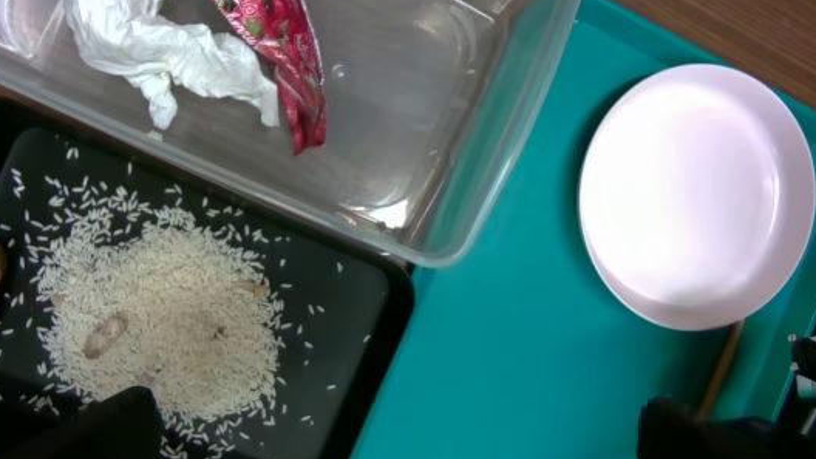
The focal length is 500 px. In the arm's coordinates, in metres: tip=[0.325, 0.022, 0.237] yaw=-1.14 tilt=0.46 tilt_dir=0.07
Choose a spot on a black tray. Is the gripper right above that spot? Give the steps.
Black tray: at (0, 138)
Spot straight below the gripper: (339, 277)
Gap right in the image ~ -0.199 m
Gap up in the image ~ 0.084 m
Image right, in the arm's axes = (cos(yaw), sin(yaw)) = (cos(-1.14), sin(-1.14)) = (0.418, -0.909)
Image up, in the arm's axes = (-sin(yaw), cos(yaw)) = (0.909, 0.418)
Move = gap right * image right + gap up * image up = -0.199 * (0.418, -0.909) + 0.084 * (0.909, 0.418) = (-0.007, 0.216) m
Goal = tip + move = (0.325, 0.022) + (-0.007, 0.216) = (0.318, 0.238) m
Length of the move = sqrt((-0.007)**2 + 0.216**2) = 0.216 m
Lined up (within 0.02 m)? 0.216 >= 0.02, so no
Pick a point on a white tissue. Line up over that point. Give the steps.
White tissue: at (147, 50)
Spot straight below the gripper: (339, 277)
Gap right in the image ~ -0.107 m
Gap up in the image ~ 0.128 m
Image right, in the arm's axes = (cos(yaw), sin(yaw)) = (cos(-1.14), sin(-1.14)) = (0.418, -0.909)
Image up, in the arm's axes = (-sin(yaw), cos(yaw)) = (0.909, 0.418)
Move = gap right * image right + gap up * image up = -0.107 * (0.418, -0.909) + 0.128 * (0.909, 0.418) = (0.072, 0.151) m
Goal = tip + move = (0.325, 0.022) + (0.072, 0.151) = (0.397, 0.173) m
Length of the move = sqrt(0.072**2 + 0.151**2) = 0.167 m
Lined up already (within 0.02 m)? 0.167 >= 0.02, so no
